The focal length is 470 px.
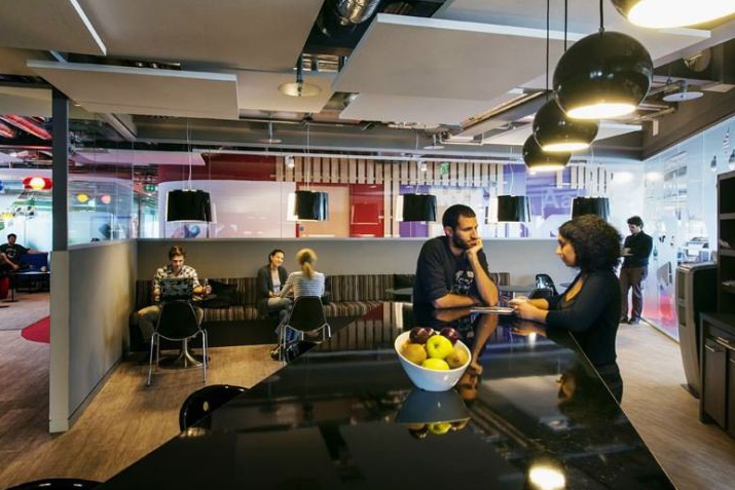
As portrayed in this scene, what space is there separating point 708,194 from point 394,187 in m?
5.78

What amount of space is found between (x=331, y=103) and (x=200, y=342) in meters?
3.61

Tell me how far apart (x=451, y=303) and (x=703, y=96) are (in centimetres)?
517

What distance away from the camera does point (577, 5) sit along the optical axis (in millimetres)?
2677

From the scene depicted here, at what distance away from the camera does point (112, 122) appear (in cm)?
564

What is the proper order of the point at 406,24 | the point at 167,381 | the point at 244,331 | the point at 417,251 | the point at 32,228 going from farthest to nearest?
the point at 32,228 → the point at 417,251 → the point at 244,331 → the point at 167,381 → the point at 406,24

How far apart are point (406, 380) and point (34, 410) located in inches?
158

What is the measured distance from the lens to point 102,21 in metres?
2.65

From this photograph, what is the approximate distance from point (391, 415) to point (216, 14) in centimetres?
235

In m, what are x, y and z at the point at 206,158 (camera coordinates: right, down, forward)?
(-3.36, -1.79, 9.55)

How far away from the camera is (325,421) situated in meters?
1.42

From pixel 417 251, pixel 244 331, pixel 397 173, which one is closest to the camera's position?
pixel 244 331

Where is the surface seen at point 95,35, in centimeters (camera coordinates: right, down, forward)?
(-162, -125, 268)

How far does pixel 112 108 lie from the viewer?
439 centimetres

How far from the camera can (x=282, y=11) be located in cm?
258

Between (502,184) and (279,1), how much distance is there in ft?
30.2

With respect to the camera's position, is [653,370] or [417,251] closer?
[653,370]

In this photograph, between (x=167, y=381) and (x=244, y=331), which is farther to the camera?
(x=244, y=331)

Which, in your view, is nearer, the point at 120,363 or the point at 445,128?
the point at 120,363

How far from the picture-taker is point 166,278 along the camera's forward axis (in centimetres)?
519

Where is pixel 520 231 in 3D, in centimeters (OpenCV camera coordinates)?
(340, -31, 1067)

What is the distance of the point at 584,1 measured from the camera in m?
2.62

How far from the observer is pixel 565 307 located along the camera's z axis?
260 cm
